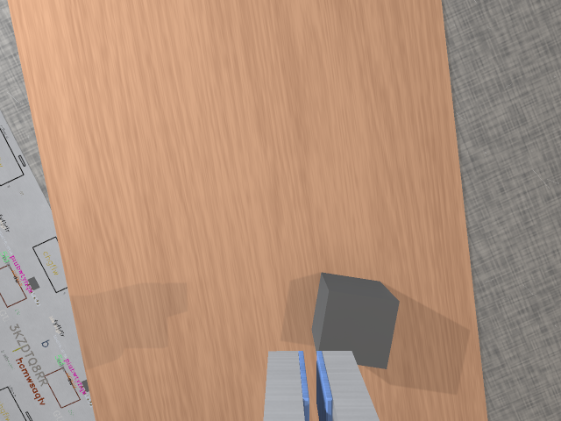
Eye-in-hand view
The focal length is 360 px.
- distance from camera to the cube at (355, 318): 247mm
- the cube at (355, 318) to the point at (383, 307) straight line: 21mm
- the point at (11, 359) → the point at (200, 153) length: 1186mm
